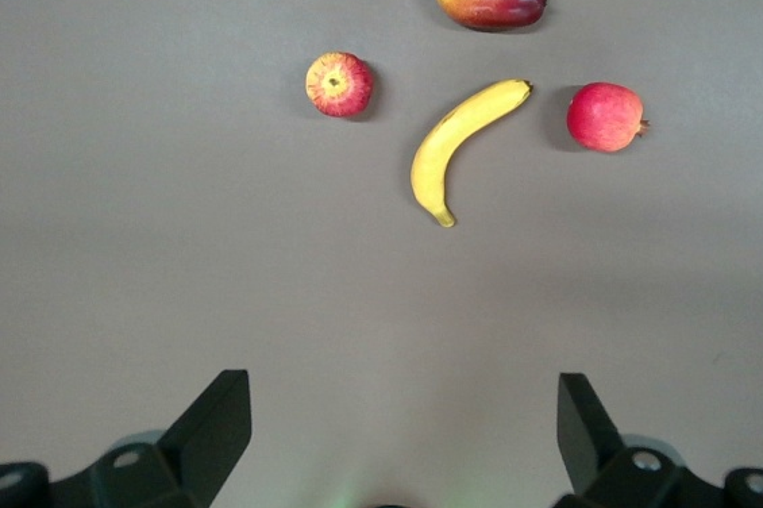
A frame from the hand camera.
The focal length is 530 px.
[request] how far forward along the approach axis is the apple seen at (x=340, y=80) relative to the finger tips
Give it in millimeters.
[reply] approx. 406 millimeters
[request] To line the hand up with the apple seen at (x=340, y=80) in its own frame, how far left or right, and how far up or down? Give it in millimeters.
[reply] left: 92 millimeters, then up: 156 millimeters
